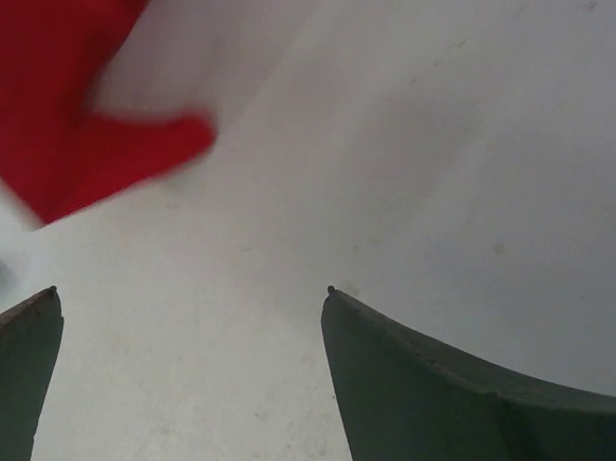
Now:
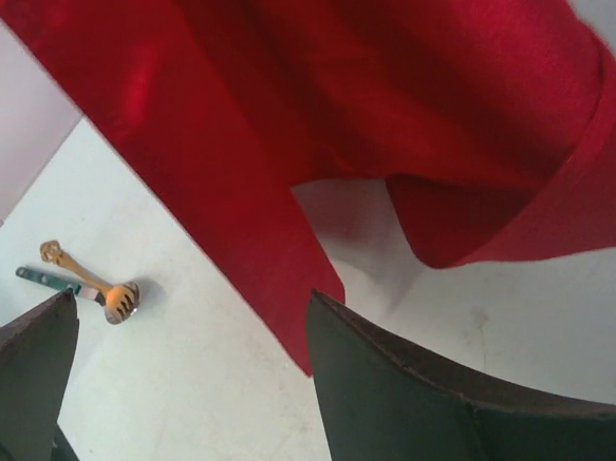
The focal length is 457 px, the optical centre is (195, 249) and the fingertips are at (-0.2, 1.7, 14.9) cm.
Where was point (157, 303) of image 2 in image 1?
[8, 289]
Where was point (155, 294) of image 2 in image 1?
[5, 280]
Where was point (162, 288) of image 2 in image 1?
[12, 272]
